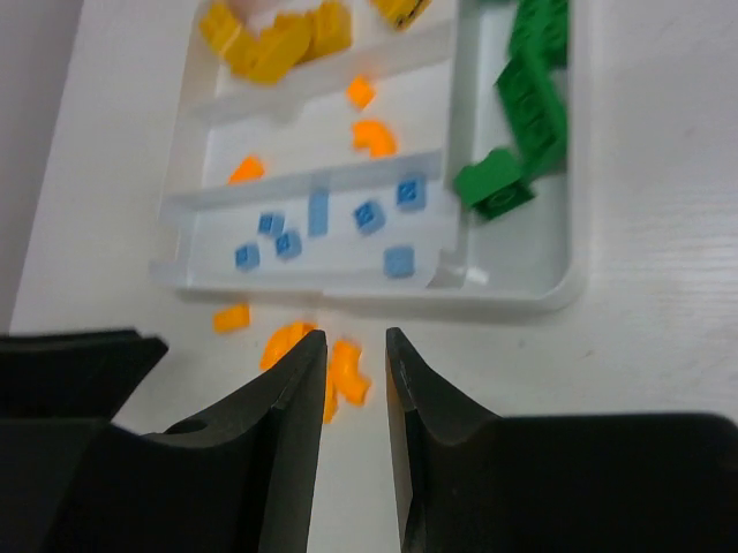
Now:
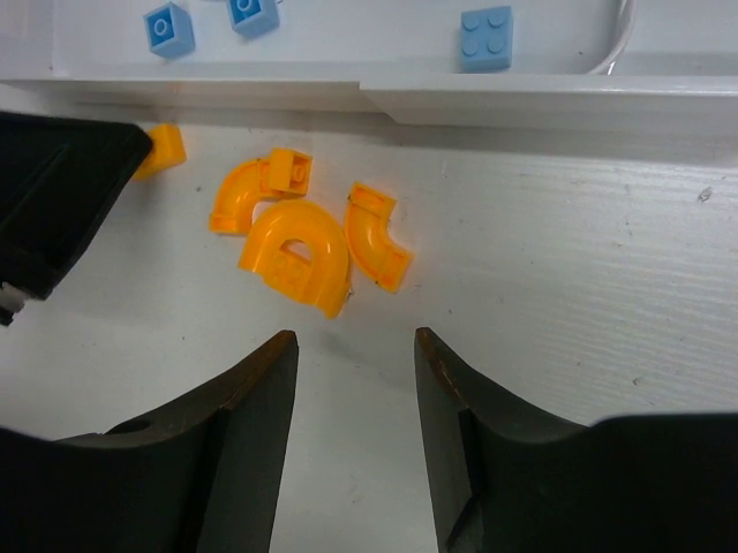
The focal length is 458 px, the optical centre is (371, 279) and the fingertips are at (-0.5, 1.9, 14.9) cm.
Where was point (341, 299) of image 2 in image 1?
[331, 411]
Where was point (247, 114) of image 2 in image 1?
[284, 299]
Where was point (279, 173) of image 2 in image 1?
[296, 335]
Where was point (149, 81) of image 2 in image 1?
[233, 287]
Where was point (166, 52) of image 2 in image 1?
[243, 269]
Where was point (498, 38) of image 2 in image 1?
[402, 263]
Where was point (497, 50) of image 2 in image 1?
[402, 268]
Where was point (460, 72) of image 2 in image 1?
[391, 277]
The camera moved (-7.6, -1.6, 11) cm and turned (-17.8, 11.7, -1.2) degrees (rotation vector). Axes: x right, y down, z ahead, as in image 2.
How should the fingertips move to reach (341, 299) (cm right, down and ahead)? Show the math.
Match in image 1: (331, 411)
Lens distortion: small
Corrected for the turn = (331, 411) rotated by (17.8, -11.7, 1.2) degrees = (235, 265)
Disparity in x = 235 − 341 = -106 px
Pixels from centre = 235 − 371 = -136 px
Depth = (focal length × move right − pixels from centre × move ahead) / disparity = (458 × (-7.6) − (-136) × 11) / (-106) = (-3480.8 − (-1496)) / (-106) = -1984.8 / (-106) = 18.7 cm
Right of the camera = (x − centre x) × depth / focal length = (341 − 371) × 18.7 / 458 = -1.2 cm
Down from the camera = (y − centre y) × depth / focal length = (299 − 279) × 18.7 / 458 = 0.8 cm
From the fingertips = (right, down, depth) − fingertips = (-1.2, 0.8, 18.7) − (-0.5, 1.9, 14.9) = (-0.7, -1.1, 3.8) cm
Between the fingers? no
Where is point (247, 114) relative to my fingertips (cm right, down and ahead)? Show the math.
Match in image 1: (284, 299)
Lens distortion: small
Corrected for the turn = (284, 299) rotated by (17.8, -11.7, 1.2) degrees = (177, 147)
Disparity in x = 177 − 247 = -70 px
Pixels from centre = 177 − 371 = -194 px
Depth = (focal length × move right − pixels from centre × move ahead) / disparity = (458 × (-7.6) − (-194) × 11) / (-70) = (-3480.8 − (-2134)) / (-70) = -1346.8 / (-70) = 19.2 cm
Right of the camera = (x − centre x) × depth / focal length = (247 − 371) × 19.2 / 458 = -5.2 cm
Down from the camera = (y − centre y) × depth / focal length = (114 − 279) × 19.2 / 458 = -6.9 cm
From the fingertips = (right, down, depth) − fingertips = (-5.2, -6.9, 19.2) − (-0.5, 1.9, 14.9) = (-4.7, -8.8, 4.3) cm
Between the fingers? no
